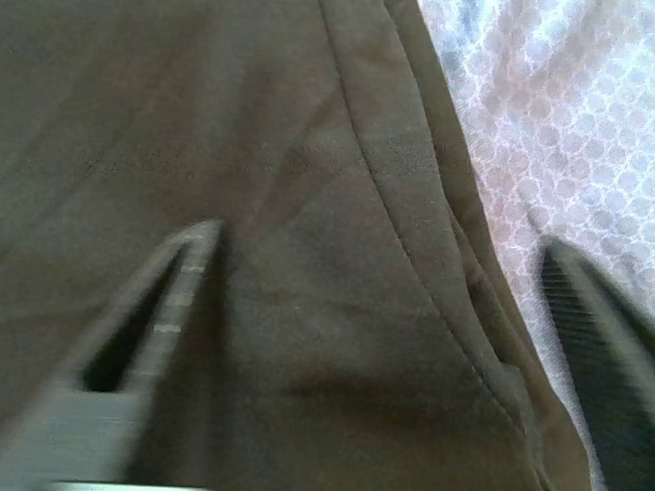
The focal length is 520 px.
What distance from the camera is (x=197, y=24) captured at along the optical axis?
120 millimetres

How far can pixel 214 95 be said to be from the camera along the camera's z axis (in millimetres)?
117

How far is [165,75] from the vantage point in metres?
0.118

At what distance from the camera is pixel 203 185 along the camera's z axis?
0.115 metres

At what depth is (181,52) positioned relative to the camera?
0.119 m

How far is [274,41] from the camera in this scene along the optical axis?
11.7 cm
